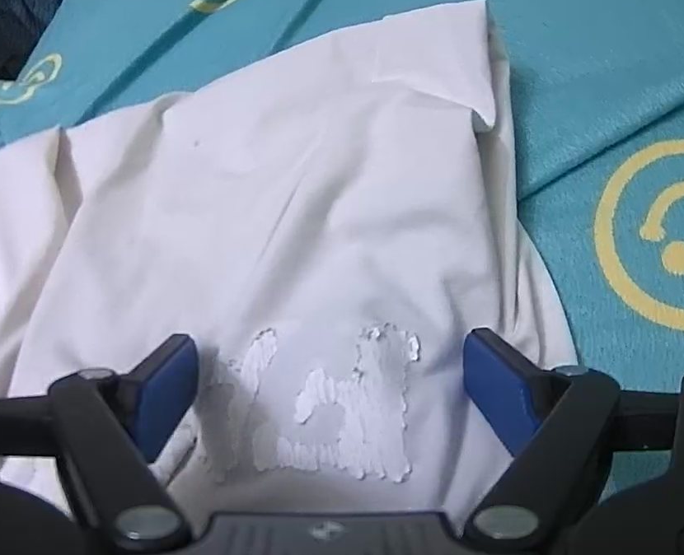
camera to the spot at pixel [507, 418] distance pls
0.112 m
Compute the norm of the vector from the spot at pixel [507, 418] to the spot at pixel [517, 81].
0.173 m
Distance between the spot at pixel [278, 499] and the spot at pixel [136, 54] please
0.324 m
Estimate the distance from the camera to the spot at pixel [278, 499].
0.138 m
What is the distance between the camera and the spot at pixel [136, 54]?
0.366 m
